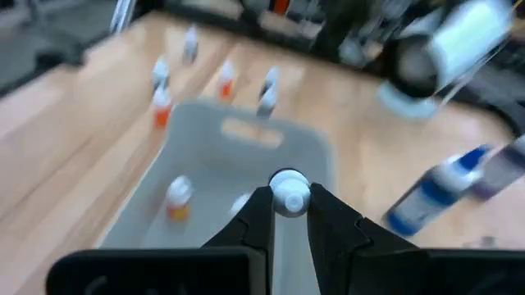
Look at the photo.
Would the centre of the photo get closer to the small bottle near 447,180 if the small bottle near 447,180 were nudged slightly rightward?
no
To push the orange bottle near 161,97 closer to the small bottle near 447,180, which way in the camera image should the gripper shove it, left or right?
right
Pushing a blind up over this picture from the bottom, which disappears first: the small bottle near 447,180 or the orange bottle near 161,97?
the small bottle
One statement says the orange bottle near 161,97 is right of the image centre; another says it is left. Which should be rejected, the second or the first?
the first
